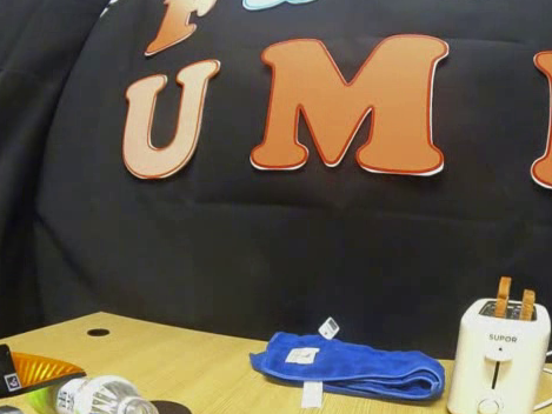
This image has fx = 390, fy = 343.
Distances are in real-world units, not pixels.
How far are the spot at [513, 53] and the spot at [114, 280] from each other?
about 1.002 m

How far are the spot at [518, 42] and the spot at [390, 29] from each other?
about 0.232 m

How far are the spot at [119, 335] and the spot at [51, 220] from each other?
about 0.512 m

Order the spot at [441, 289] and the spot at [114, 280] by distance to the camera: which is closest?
the spot at [441, 289]

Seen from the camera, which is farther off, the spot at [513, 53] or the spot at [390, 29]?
the spot at [390, 29]

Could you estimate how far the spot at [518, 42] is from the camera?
about 0.501 m

